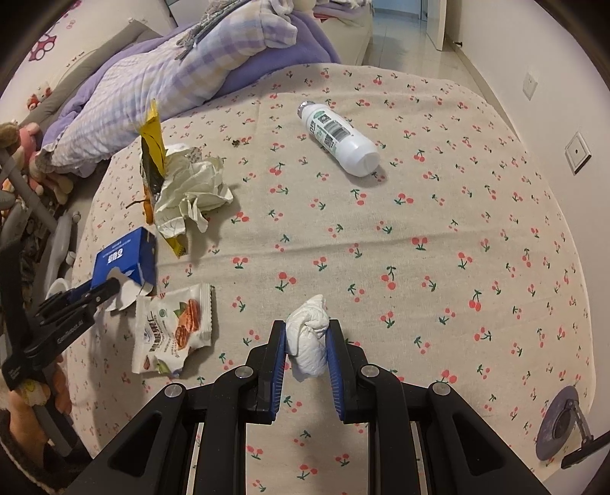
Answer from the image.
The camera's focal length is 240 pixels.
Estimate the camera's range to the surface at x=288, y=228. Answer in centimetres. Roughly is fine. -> Close to 20 cm.
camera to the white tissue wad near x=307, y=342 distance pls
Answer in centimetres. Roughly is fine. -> I'd say 11 cm.
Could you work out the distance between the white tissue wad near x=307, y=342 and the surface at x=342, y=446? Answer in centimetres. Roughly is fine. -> Around 10 cm.
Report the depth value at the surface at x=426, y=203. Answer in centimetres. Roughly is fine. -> Estimated at 19 cm.
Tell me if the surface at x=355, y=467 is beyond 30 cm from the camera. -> no
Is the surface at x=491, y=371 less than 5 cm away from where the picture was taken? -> no
